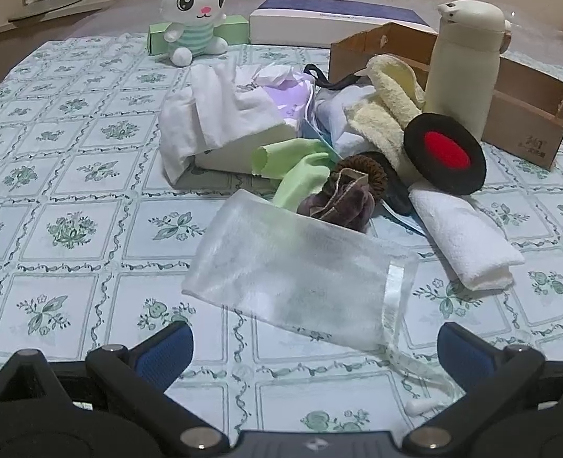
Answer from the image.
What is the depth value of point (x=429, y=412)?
Looks like 200 mm.
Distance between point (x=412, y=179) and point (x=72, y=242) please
That's roughly 300 mm.
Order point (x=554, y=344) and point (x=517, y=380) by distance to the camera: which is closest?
That would be point (x=517, y=380).
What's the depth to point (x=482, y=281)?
About 254 mm from the camera.
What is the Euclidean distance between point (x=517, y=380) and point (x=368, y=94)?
Just about 376 mm.
